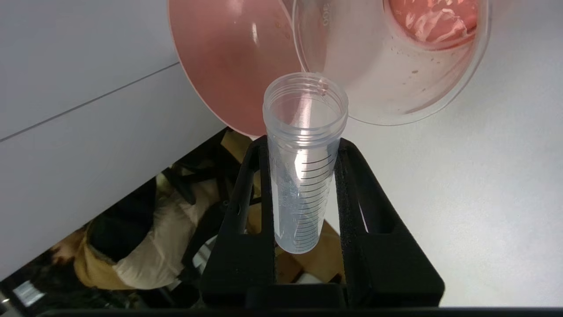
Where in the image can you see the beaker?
[396, 66]

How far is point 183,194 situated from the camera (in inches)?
40.48

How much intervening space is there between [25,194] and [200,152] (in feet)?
2.399

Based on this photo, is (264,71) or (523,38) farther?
(264,71)

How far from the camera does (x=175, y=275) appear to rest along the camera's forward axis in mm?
1032

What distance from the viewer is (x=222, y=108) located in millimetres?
286

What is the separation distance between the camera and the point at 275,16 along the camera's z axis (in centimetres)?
25.9

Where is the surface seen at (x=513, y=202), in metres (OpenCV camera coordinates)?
(0.184, 0.036, 0.220)

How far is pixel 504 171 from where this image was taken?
0.694 feet

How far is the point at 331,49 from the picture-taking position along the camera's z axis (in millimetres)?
253

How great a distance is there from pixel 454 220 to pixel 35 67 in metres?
0.421

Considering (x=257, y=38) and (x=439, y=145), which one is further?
(x=257, y=38)

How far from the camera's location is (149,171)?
679 millimetres

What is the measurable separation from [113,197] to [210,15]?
0.529 meters

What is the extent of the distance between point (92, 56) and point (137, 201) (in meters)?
0.762

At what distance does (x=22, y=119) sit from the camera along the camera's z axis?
300 mm

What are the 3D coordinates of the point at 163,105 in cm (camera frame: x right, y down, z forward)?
(-20.4, -9.0, 49.9)

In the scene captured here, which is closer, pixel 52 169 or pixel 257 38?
pixel 257 38
